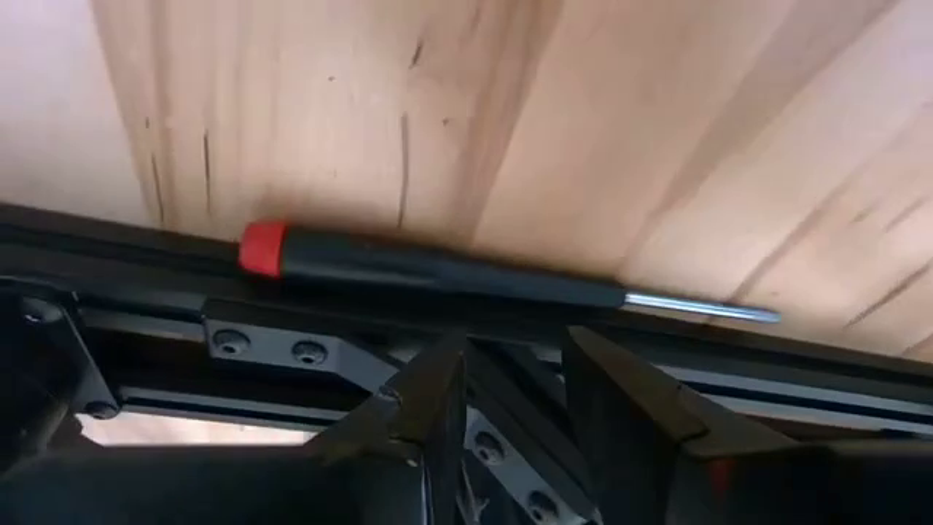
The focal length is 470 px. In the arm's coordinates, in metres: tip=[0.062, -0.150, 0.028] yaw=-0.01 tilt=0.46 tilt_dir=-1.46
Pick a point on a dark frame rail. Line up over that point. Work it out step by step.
Dark frame rail: at (102, 263)
Where the gripper would land: (499, 251)
Gap right in the picture ≈ -0.101 m
Gap up in the picture ≈ 0.010 m, ignoring height (the point only appears below the landing spot because of the viewpoint)
Picture right, in the arm's axes = (cos(yaw), sin(yaw)) = (cos(-0.01), sin(-0.01)) = (1.000, -0.010)
Picture up, in the arm's axes = (-sin(yaw), cos(yaw)) = (0.010, 1.000)
Move = gap right × picture right + gap up × picture up = -0.101 × (1.000, -0.010) + 0.010 × (0.010, 1.000) = (-0.101, 0.011) m
Target = tip + move = (0.062, -0.150) + (-0.101, 0.011) = (-0.039, -0.139) m
Length of the move = √((-0.101)² + 0.011²) = 0.102 m
Lined up to begin with (within 0.02 m)? 0.102 ≥ 0.02, so no
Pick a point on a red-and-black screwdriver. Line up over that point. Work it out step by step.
Red-and-black screwdriver: at (424, 266)
Where the gripper would land: (499, 251)
Gap right in the picture ≈ -0.021 m
Gap up in the picture ≈ 0.001 m
Picture right, in the arm's axes = (cos(yaw), sin(yaw)) = (cos(-0.01), sin(-0.01)) = (1.000, -0.010)
Picture up, in the arm's axes = (-sin(yaw), cos(yaw)) = (0.010, 1.000)
Move = gap right × picture right + gap up × picture up = -0.021 × (1.000, -0.010) + 0.001 × (0.010, 1.000) = (-0.021, 0.001) m
Target = tip + move = (0.062, -0.150) + (-0.021, 0.001) = (0.041, -0.149) m
Length of the move = √((-0.021)² + 0.001²) = 0.021 m
Lined up to begin with (within 0.02 m)? 0.021 ≥ 0.02, so no
